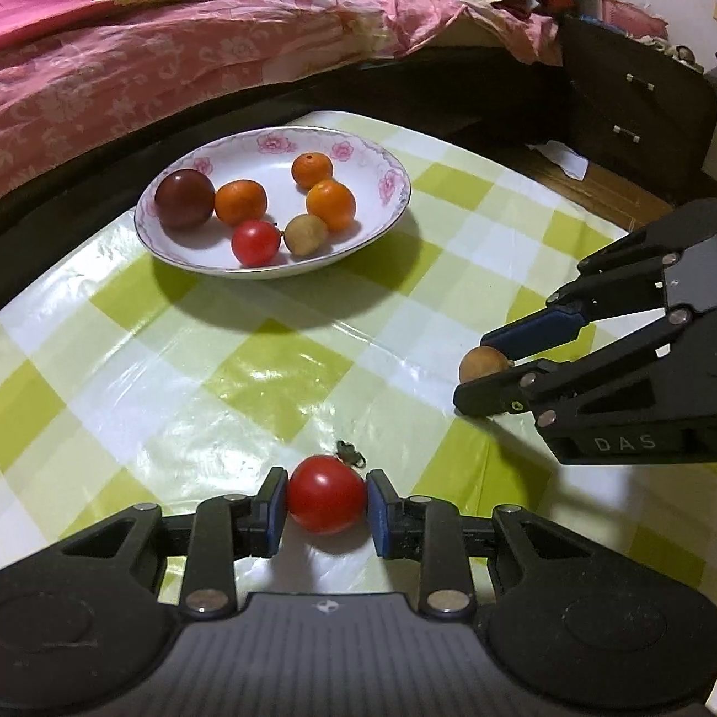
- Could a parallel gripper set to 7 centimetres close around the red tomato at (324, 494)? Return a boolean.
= true
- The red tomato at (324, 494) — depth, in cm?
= 13.7
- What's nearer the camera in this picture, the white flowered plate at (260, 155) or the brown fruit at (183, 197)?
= brown fruit
